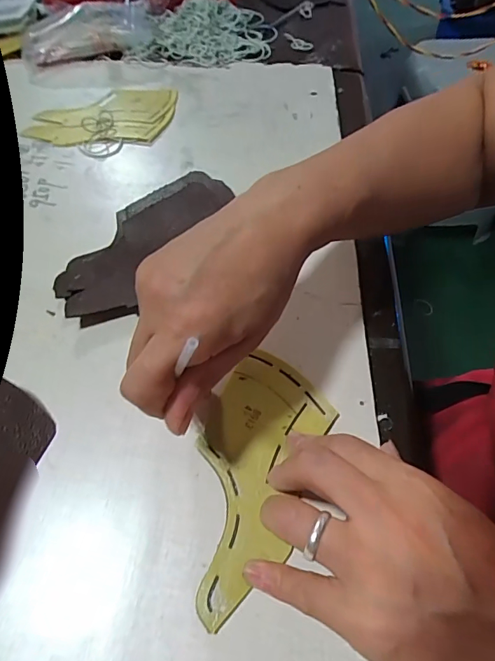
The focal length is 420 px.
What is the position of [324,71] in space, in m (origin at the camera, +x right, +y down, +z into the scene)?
(0.093, -0.314, 0.505)

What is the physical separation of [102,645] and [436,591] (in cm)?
15.8

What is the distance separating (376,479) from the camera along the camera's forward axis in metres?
0.193

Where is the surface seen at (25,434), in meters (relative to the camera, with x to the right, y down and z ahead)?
(-0.135, 0.064, 0.255)

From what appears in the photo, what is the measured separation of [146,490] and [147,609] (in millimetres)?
58

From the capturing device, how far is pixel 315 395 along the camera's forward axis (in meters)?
0.270

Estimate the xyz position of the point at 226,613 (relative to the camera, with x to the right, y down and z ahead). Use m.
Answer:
(-0.010, 0.140, 0.206)

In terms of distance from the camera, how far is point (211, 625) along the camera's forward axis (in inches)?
8.03

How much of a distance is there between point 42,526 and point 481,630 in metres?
0.214

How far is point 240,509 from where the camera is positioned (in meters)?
0.233

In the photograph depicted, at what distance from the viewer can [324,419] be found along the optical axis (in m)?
0.260

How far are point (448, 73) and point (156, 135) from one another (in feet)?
3.648

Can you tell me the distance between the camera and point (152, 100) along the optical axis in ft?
1.531

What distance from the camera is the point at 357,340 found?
29.4 cm

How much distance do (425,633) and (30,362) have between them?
27.0cm

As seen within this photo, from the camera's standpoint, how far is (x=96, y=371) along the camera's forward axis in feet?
0.942

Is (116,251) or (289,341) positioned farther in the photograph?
(116,251)

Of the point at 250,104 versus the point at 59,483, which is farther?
the point at 250,104

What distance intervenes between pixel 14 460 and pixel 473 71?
1450mm

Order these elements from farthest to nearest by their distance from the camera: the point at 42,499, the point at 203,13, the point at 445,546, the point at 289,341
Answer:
1. the point at 203,13
2. the point at 289,341
3. the point at 42,499
4. the point at 445,546

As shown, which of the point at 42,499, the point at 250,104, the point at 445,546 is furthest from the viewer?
the point at 250,104

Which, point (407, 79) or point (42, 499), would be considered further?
point (407, 79)

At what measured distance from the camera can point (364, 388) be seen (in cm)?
27.6
